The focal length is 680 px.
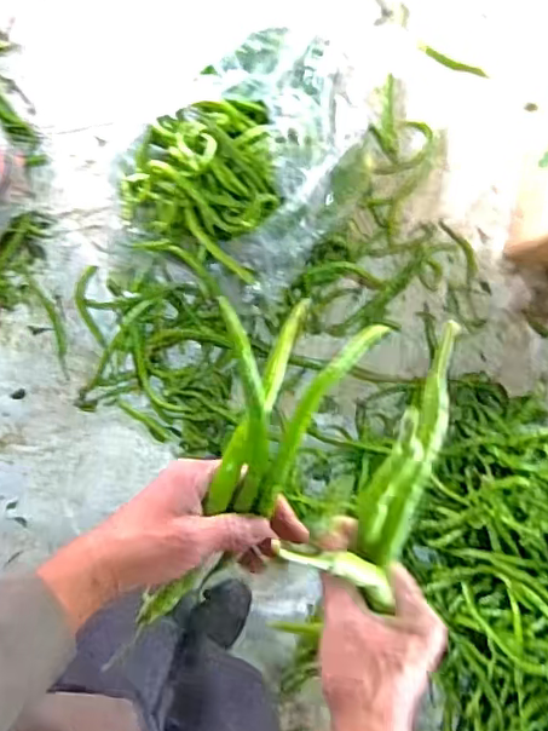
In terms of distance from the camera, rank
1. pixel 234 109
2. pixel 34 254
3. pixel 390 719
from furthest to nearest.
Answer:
1. pixel 34 254
2. pixel 234 109
3. pixel 390 719

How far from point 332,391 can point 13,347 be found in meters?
0.638

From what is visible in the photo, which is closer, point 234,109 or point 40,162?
point 234,109

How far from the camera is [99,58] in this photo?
52.08 inches

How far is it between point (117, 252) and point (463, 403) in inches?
28.52

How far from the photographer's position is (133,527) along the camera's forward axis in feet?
1.531

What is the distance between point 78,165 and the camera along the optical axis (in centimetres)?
130.7

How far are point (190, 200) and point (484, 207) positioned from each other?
1.916 ft

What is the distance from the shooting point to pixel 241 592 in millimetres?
1341

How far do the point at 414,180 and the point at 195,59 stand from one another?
0.497 m

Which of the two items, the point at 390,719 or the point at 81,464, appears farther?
the point at 81,464

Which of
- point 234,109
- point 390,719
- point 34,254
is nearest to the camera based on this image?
point 390,719

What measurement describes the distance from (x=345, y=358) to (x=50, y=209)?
3.394 feet

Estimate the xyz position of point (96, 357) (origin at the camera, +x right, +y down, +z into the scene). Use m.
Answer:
(-0.354, -0.018, 1.297)

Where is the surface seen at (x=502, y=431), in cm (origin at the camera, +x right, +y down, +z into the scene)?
(40.6, 11.4, 133.3)

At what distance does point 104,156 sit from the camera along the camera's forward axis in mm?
1286

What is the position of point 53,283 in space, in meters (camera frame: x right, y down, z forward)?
(-0.442, -0.165, 1.292)

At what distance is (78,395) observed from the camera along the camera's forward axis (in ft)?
4.289

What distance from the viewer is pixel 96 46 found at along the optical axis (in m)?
1.324

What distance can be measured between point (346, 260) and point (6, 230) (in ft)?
2.171

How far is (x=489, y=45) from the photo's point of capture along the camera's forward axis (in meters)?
1.388

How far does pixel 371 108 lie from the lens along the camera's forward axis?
133.8 centimetres
